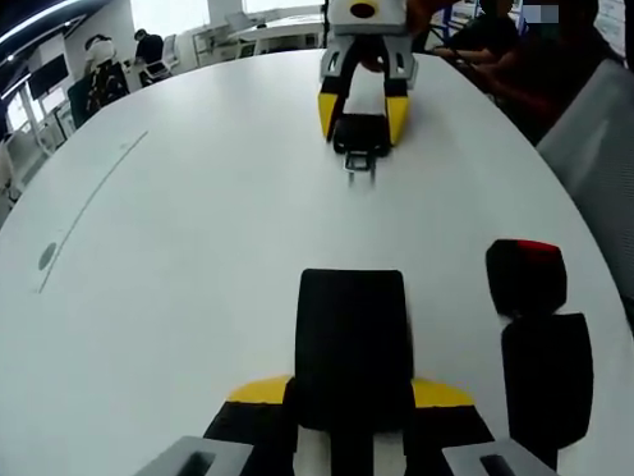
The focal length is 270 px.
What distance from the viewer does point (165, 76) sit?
300.0cm

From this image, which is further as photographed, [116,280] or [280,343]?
[116,280]

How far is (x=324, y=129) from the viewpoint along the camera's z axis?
9.90 inches

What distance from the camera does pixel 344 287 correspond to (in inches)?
4.70

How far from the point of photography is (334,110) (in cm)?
24.4

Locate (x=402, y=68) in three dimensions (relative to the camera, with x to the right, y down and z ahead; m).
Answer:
(0.080, -0.171, 0.223)

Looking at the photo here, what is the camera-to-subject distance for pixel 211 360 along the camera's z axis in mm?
136

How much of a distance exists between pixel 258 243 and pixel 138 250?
0.367 ft

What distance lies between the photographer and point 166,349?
140 millimetres

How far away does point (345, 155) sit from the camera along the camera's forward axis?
0.24m

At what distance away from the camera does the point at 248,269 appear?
0.17 metres

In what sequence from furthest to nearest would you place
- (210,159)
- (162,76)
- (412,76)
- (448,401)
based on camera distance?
(162,76), (210,159), (412,76), (448,401)

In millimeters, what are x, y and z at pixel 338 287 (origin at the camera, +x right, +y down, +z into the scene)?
(9, 22, 120)

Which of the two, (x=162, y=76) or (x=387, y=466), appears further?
(x=162, y=76)

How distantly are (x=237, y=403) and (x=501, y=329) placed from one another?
148 millimetres

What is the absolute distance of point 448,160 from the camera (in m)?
0.23

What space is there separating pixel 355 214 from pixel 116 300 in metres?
0.20

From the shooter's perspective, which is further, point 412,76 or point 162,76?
point 162,76

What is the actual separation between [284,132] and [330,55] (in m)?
0.10

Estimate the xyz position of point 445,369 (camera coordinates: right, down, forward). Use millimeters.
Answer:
(67, 70, 120)

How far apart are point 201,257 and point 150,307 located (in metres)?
0.05

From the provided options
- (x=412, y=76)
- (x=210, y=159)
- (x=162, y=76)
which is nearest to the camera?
(x=412, y=76)

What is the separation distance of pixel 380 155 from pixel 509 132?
0.21 m
